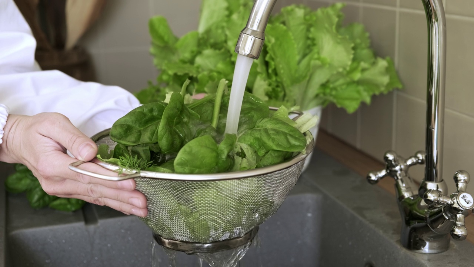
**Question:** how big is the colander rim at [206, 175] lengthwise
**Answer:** 213 millimeters

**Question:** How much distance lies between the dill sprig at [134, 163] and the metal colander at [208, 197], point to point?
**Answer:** 81 millimeters

